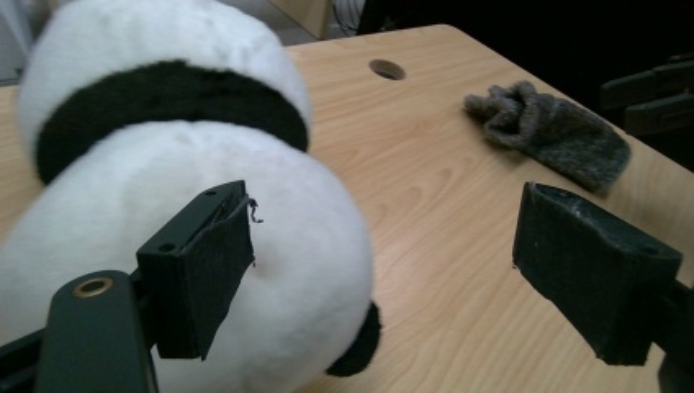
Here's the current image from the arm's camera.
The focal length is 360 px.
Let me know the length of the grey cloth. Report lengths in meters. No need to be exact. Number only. 0.17
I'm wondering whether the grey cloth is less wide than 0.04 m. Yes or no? no
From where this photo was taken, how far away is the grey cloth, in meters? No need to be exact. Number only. 0.37
